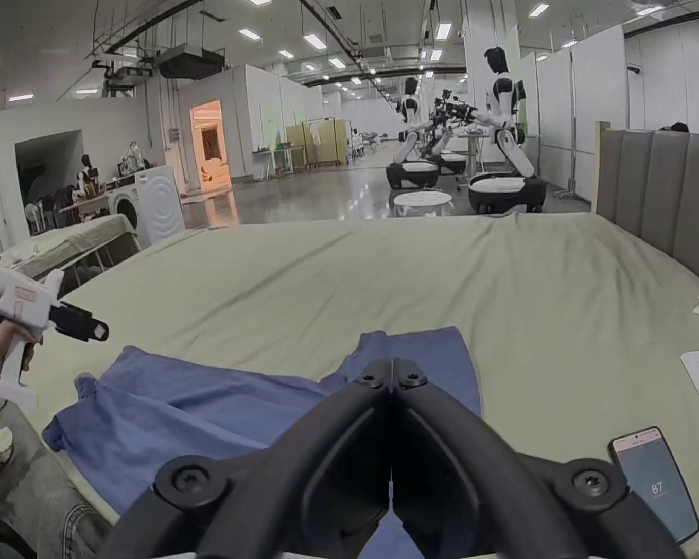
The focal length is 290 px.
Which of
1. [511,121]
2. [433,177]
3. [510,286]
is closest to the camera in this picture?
[510,286]

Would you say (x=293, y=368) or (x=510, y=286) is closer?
(x=293, y=368)

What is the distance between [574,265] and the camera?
55.7cm

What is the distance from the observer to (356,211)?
324.7 centimetres

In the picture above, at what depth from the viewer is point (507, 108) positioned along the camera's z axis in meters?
1.801

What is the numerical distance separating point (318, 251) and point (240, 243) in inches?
14.79

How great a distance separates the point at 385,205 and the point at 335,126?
4634 millimetres

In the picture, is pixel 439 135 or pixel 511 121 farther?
pixel 439 135

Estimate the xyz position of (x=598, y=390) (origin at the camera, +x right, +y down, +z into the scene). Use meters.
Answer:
(0.318, 0.164, 0.275)

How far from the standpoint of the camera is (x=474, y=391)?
1.095 feet

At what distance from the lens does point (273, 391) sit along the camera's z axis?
394 mm

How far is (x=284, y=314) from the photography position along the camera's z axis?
583mm

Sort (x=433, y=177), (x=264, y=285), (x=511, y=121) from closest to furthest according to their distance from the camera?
(x=264, y=285) < (x=511, y=121) < (x=433, y=177)

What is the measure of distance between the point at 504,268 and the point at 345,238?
51.7 centimetres

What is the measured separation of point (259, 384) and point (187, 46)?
7294mm

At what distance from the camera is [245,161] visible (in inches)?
261.31

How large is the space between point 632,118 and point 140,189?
4.398 m

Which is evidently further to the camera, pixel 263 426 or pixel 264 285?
pixel 264 285

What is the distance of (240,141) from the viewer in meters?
6.415

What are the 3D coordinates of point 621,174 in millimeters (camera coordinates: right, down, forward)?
(903, -323, 634)

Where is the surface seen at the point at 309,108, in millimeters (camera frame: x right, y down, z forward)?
(-1211, -4464, 6826)

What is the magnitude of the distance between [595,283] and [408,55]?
859.5 centimetres

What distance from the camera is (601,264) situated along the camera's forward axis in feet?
1.734
